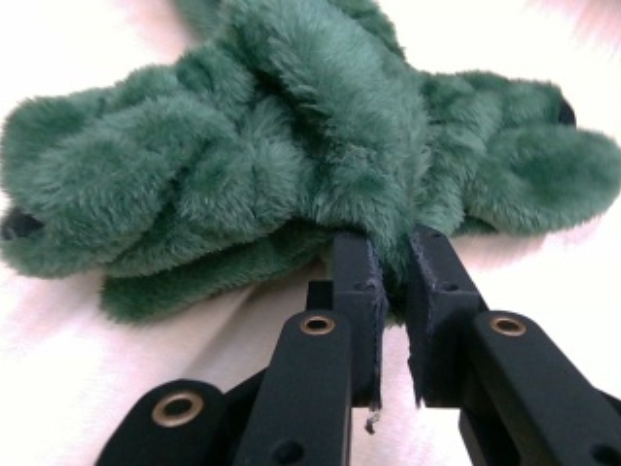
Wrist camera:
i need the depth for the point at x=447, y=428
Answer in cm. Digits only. 12.0
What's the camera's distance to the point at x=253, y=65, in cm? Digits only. 9.8
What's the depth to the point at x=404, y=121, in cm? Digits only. 10.3
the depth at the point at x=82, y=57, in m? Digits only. 0.166
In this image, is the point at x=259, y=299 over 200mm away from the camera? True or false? false
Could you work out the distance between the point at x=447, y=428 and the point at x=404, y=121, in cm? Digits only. 8.8
